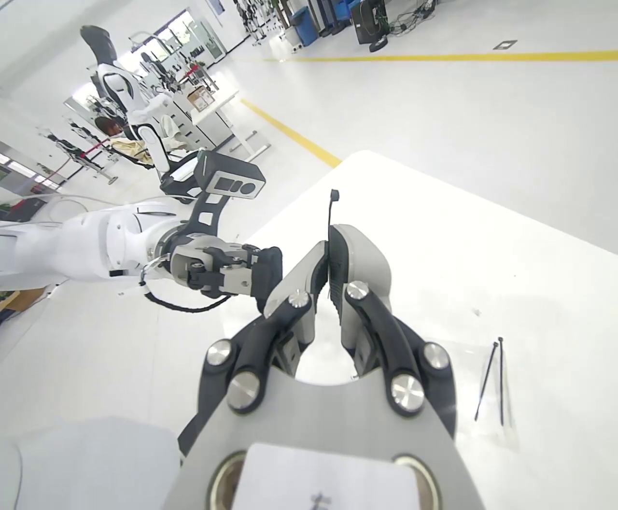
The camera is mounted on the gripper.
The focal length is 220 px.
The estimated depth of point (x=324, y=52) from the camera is 358 cm.
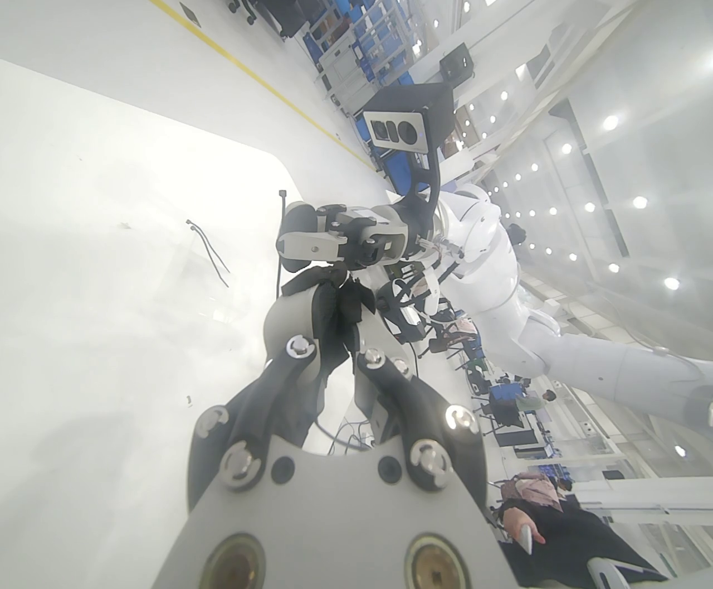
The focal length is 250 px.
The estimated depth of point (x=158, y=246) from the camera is 31 cm.
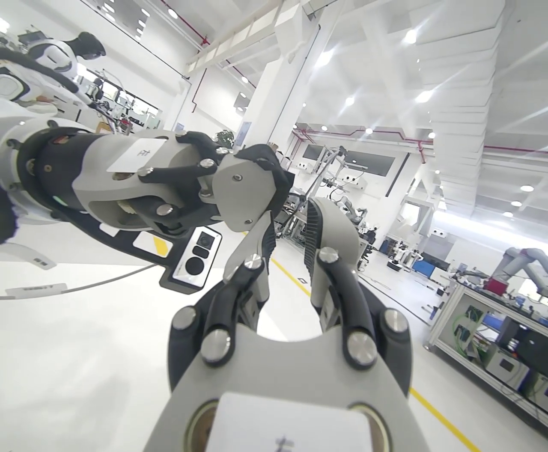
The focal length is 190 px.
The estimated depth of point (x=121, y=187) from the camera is 10 cm.
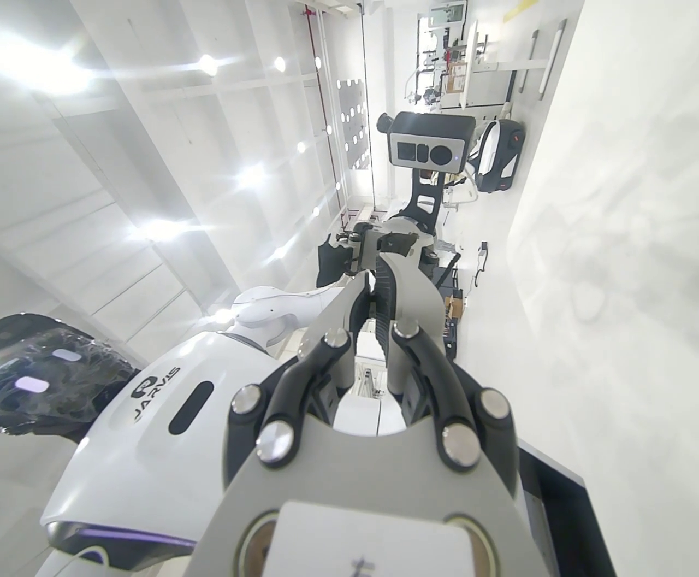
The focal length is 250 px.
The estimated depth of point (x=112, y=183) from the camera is 298 cm.
